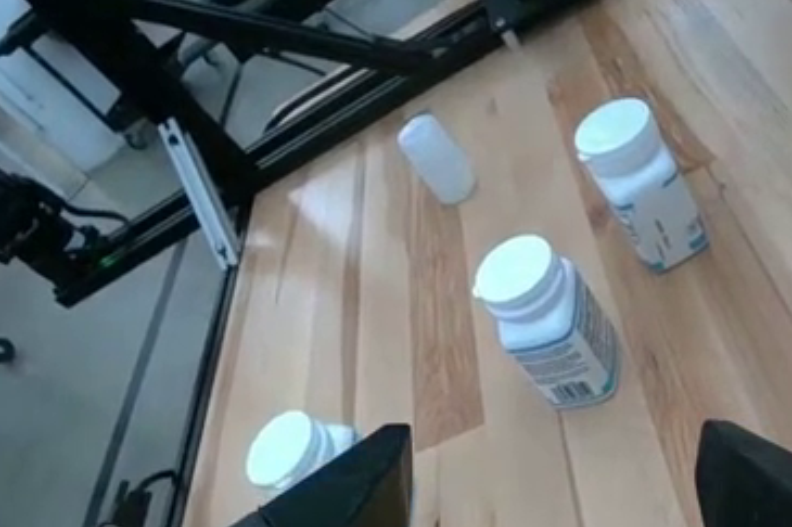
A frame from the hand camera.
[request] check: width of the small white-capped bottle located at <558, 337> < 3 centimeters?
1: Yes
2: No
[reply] 2: No
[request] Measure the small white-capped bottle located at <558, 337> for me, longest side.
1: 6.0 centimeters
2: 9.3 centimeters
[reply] 2: 9.3 centimeters
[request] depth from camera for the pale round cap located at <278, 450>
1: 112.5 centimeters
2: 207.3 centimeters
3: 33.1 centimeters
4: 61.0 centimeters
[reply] 3: 33.1 centimeters
